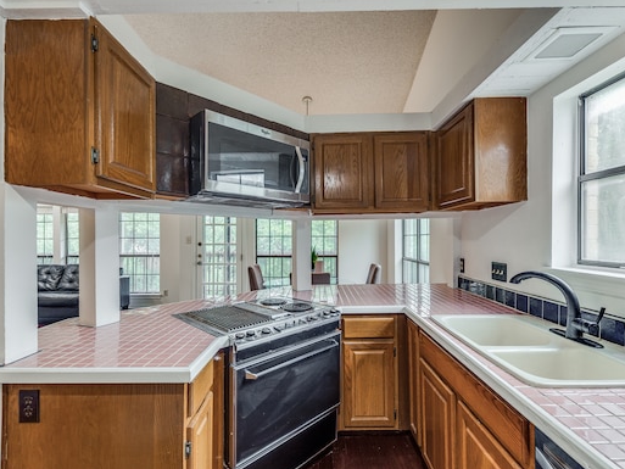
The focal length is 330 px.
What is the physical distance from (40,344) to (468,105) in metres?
2.44

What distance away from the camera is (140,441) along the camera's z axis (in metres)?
1.20

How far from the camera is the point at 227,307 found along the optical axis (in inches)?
83.4

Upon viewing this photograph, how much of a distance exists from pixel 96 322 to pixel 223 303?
2.51 ft

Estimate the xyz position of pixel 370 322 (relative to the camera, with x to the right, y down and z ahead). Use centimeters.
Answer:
(38, 57, 216)

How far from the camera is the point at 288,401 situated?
1.75 meters

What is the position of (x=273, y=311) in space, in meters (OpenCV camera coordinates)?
(-0.23, 0.46, 2.01)

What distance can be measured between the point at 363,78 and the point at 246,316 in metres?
2.85

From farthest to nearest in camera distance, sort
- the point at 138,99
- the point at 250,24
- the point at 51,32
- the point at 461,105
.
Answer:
the point at 250,24
the point at 461,105
the point at 138,99
the point at 51,32

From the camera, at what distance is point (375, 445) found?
2147 mm

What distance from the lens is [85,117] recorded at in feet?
3.89

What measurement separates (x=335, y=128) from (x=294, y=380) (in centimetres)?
167

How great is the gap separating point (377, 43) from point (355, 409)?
114 inches

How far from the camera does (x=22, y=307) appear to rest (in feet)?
4.12

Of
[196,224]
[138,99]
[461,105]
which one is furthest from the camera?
[196,224]

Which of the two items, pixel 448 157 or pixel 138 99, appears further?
pixel 448 157

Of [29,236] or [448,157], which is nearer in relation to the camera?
[29,236]

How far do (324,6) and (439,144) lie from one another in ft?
4.73

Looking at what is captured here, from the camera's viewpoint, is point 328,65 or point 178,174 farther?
point 328,65

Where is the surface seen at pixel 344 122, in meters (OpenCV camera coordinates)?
(0.23, -0.80, 2.38)

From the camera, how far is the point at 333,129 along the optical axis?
2.38 metres

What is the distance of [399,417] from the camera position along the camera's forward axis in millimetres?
2159

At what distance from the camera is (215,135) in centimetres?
174
